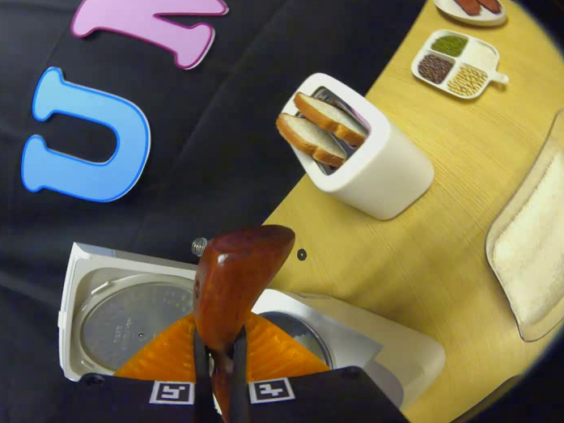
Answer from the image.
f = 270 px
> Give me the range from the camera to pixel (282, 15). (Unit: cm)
Around 36.0 centimetres.
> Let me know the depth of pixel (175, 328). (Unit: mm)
Approximately 104 millimetres.
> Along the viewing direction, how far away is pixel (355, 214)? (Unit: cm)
44.7 centimetres or so.
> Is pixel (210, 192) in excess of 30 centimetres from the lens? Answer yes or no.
Yes.
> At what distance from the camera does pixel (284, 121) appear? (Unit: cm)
Roughly 32.0 centimetres.
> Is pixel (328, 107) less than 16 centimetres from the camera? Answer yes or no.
No.
